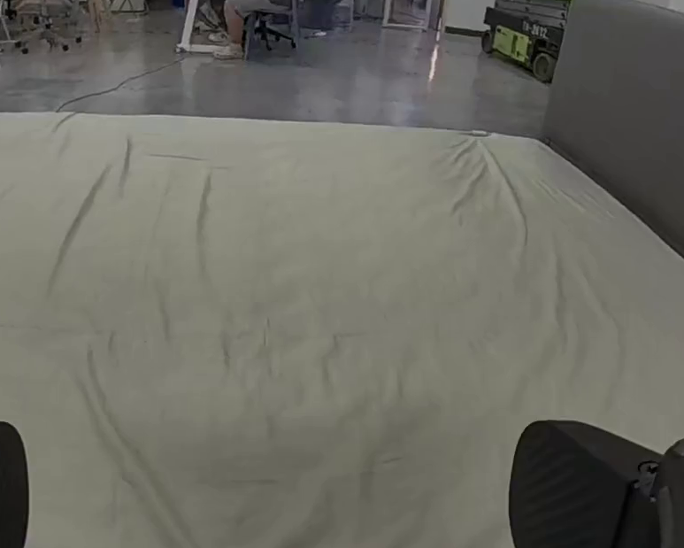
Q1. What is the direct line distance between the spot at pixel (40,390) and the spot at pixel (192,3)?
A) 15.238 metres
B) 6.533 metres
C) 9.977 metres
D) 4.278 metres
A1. D)

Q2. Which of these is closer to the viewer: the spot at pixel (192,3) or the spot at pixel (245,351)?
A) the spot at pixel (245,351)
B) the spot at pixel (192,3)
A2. A)

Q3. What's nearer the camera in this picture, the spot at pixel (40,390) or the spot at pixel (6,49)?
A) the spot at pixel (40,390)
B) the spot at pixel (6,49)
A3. A)

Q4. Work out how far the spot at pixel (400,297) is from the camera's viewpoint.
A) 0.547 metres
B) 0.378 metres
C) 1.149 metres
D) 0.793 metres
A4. D)

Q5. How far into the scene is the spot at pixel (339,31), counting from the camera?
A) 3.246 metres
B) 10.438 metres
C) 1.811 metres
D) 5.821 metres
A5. D)

